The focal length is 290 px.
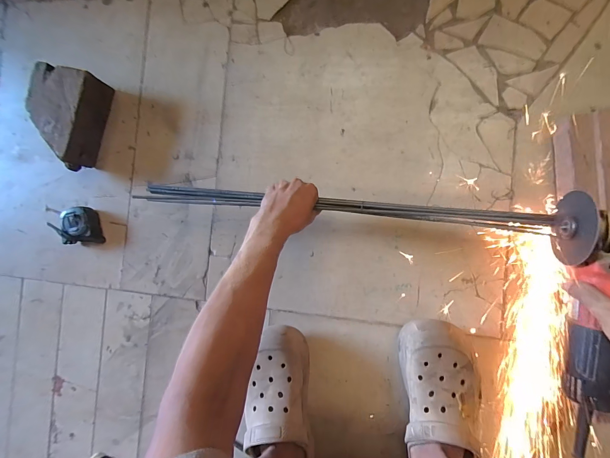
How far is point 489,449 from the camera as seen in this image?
477 millimetres

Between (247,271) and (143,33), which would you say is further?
(143,33)

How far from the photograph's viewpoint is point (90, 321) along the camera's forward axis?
1.915 ft

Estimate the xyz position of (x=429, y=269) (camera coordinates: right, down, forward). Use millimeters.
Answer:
(213, 69, 503)

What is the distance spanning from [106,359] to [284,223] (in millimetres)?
506

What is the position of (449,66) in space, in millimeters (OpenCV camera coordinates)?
(252, -283, 511)

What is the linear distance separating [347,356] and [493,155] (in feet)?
1.412

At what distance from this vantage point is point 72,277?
59.6 centimetres

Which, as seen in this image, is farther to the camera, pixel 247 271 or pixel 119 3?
pixel 119 3

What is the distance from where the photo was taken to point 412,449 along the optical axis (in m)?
0.445

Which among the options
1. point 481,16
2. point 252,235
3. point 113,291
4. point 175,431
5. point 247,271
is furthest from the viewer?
point 113,291

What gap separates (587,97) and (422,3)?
0.318 meters

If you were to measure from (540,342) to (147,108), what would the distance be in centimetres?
82.2

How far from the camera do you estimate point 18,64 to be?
0.655 m

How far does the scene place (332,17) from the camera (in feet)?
1.828

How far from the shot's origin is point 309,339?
1.739 ft

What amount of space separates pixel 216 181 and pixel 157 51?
11.98 inches

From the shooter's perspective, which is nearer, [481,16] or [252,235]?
[252,235]

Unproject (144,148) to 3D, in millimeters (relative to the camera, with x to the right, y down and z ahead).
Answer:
(-325, -163, 596)

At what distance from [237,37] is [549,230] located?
2.069ft

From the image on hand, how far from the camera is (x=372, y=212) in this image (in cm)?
45.1

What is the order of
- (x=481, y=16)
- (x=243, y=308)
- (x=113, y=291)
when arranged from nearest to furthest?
(x=243, y=308) → (x=481, y=16) → (x=113, y=291)

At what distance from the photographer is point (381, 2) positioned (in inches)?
21.53
